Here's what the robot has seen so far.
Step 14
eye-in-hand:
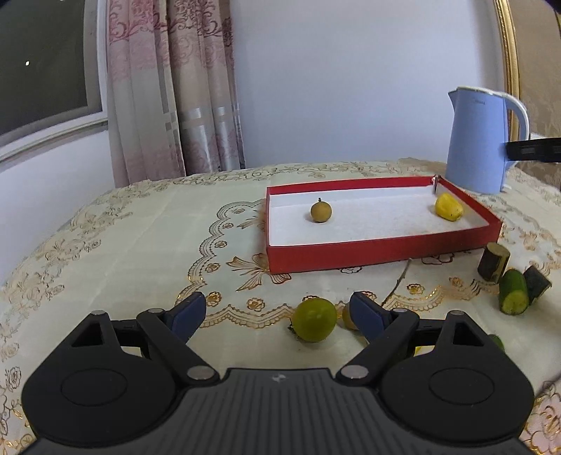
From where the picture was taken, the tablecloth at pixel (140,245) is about 0.35 metres away.
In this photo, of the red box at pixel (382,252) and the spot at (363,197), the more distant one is the spot at (363,197).
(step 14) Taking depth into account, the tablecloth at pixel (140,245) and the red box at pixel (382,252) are 0.33 metres apart.
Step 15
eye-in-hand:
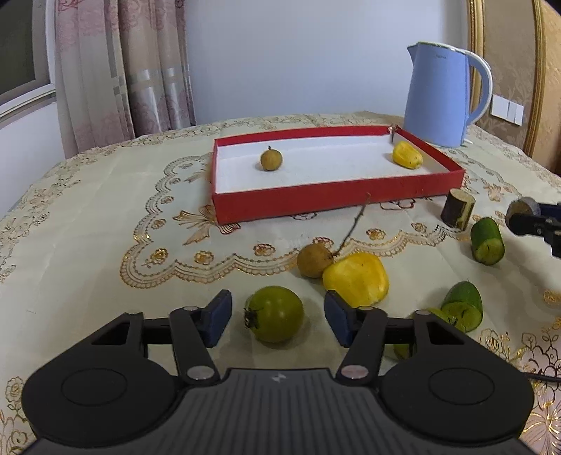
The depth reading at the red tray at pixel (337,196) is 0.26 metres.
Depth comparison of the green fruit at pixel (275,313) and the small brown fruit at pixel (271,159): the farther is the small brown fruit.
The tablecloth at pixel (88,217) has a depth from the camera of 0.28 metres.
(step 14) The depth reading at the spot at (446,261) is 0.26 metres.
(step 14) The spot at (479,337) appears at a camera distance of 0.06 metres.
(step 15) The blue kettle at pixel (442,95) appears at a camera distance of 0.42 metres.
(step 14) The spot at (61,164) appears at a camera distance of 0.65 metres.
